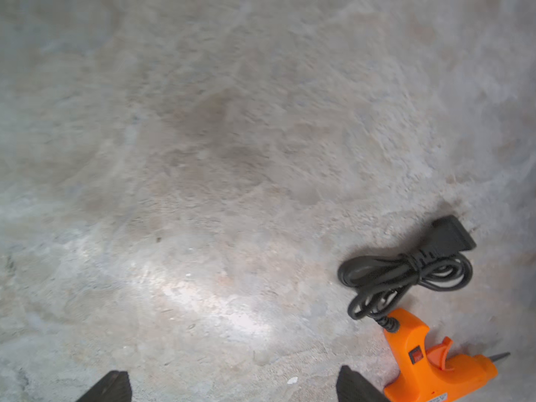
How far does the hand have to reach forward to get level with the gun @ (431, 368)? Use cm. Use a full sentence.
Moving straight along its axis, the tool tip reaches the level of the gun @ (431, 368) after 8.0 cm.

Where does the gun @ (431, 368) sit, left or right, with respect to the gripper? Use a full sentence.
Relative to the end effector, the gun @ (431, 368) falls on the right.

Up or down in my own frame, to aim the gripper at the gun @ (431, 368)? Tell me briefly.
Move the gripper down.

